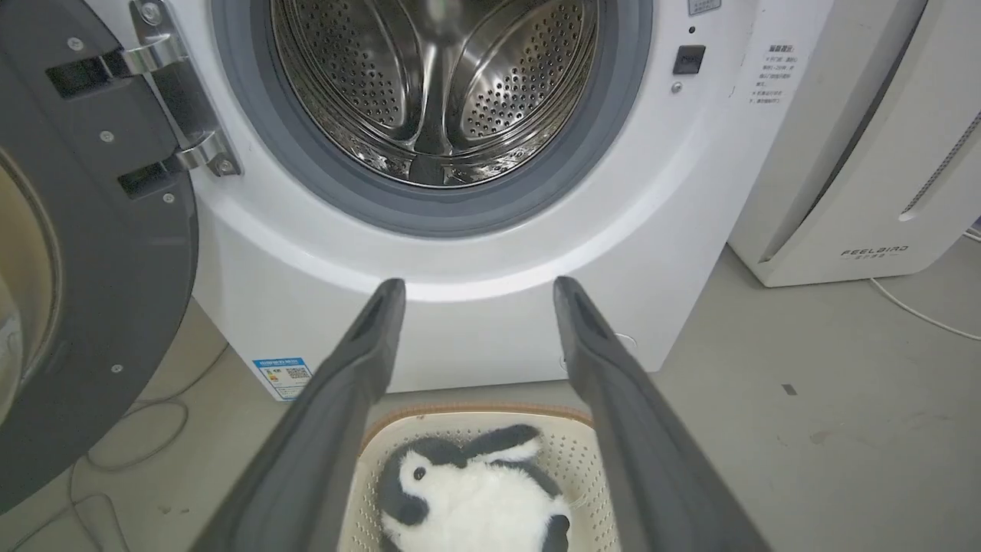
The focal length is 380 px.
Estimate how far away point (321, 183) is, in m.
0.359
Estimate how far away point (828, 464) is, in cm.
50.2
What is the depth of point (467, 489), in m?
0.396
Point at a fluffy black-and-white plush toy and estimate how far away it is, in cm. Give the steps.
Location: (468, 499)
Edge pixels: (378, 488), (558, 488)
Size in the image = 558 - 378 = 180 px
Physical size: about 20.0 cm
Depth = focal length * physical size / size in the image = 380 * 20.0 / 180 = 42.2 cm
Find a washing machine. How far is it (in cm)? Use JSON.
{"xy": [273, 152], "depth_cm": 33.4}
